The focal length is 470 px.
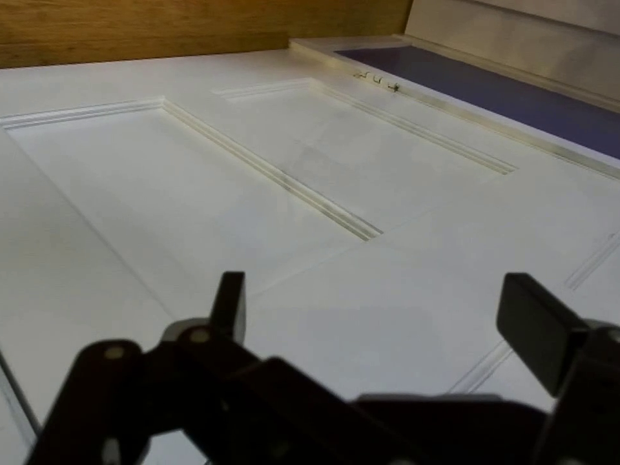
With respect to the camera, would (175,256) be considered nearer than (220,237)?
Yes

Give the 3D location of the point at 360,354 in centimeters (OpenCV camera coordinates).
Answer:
(4.4, 10.7, 41.5)

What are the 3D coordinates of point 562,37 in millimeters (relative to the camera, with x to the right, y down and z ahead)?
(682, -530, 1332)

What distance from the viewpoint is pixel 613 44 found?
1.266m

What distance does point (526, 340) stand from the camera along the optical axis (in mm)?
146

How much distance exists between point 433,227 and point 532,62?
1.028 metres

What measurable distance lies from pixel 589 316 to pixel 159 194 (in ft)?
1.699

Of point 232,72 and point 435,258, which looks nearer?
point 435,258

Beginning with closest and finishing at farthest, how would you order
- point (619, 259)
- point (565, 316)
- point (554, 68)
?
point (565, 316) → point (619, 259) → point (554, 68)

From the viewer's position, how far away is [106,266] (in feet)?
1.486

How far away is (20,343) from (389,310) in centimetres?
32.5

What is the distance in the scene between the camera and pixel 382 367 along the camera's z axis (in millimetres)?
407

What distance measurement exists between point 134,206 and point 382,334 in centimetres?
33.0

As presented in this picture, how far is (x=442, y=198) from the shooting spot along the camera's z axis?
711 mm

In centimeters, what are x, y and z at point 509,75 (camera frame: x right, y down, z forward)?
(59.2, -46.6, 145.3)

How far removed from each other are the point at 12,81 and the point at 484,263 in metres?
0.801

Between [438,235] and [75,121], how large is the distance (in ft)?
1.882

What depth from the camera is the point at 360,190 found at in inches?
26.88

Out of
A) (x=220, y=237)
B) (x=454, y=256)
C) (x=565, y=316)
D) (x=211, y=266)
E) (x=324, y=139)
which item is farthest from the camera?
(x=324, y=139)

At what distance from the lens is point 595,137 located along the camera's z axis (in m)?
1.086

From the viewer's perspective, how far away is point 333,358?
0.407 m

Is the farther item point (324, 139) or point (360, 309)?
point (324, 139)

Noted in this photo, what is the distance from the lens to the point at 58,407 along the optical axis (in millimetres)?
87
